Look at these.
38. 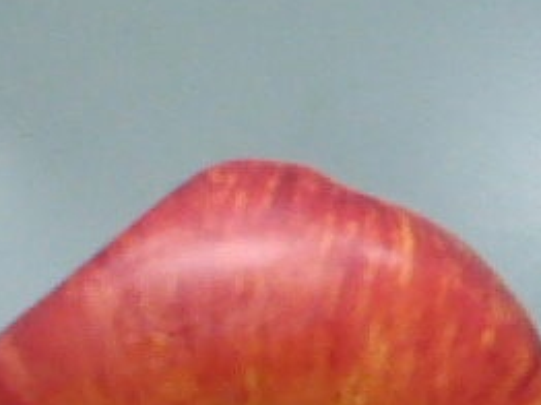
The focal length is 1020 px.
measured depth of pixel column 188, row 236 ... 0.1 meters
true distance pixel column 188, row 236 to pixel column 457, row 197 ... 1.2 meters
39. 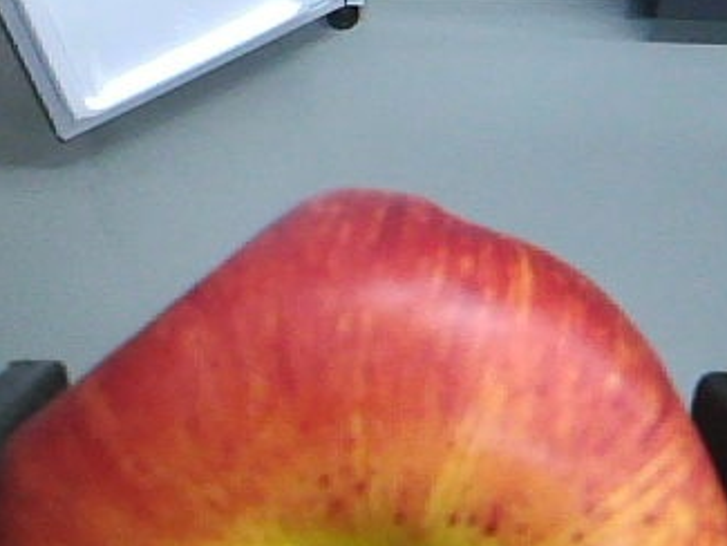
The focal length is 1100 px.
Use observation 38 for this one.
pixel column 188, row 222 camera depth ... 0.1 meters
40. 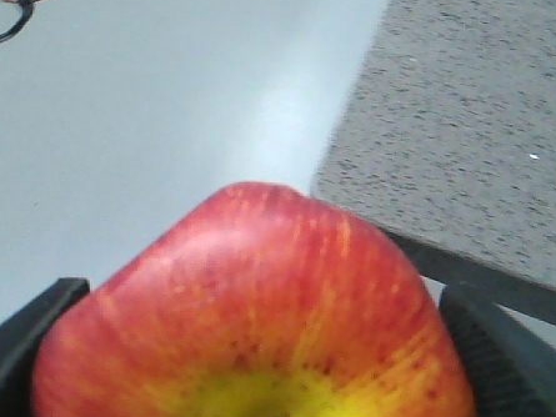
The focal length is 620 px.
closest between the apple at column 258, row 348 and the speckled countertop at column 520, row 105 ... The apple
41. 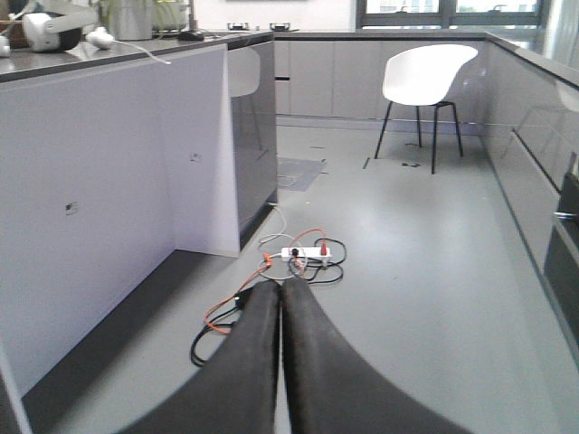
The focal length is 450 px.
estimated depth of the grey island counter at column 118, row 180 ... 1.6 meters
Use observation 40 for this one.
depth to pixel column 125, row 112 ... 1.4 meters
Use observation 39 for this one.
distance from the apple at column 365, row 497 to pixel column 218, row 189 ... 1.2 meters
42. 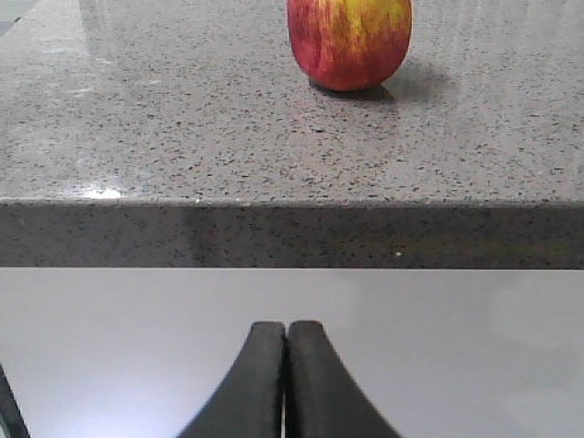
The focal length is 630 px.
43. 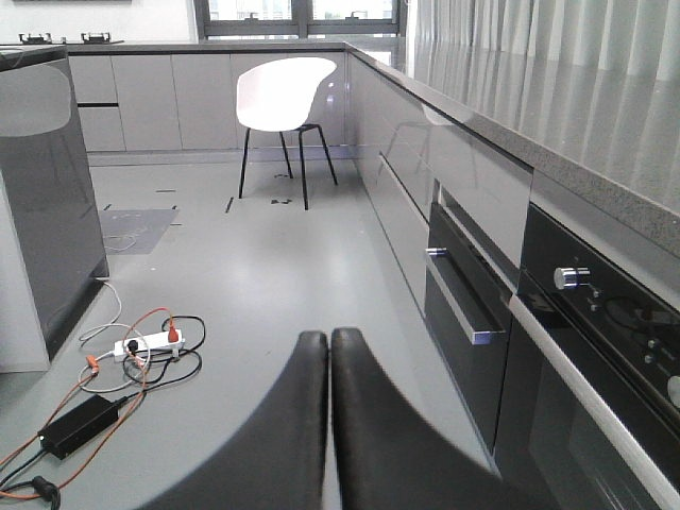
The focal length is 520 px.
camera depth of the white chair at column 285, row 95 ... 3.0 meters
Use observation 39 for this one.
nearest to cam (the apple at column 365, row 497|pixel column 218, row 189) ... The apple at column 365, row 497
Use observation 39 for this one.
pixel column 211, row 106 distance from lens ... 1.3 meters
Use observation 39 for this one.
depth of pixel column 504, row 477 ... 0.1 meters
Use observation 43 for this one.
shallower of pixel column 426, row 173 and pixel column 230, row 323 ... Pixel column 426, row 173
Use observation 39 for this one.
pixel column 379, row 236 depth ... 0.1 meters
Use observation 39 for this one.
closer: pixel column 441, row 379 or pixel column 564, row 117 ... Pixel column 441, row 379
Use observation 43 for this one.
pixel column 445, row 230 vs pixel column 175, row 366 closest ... Pixel column 445, row 230
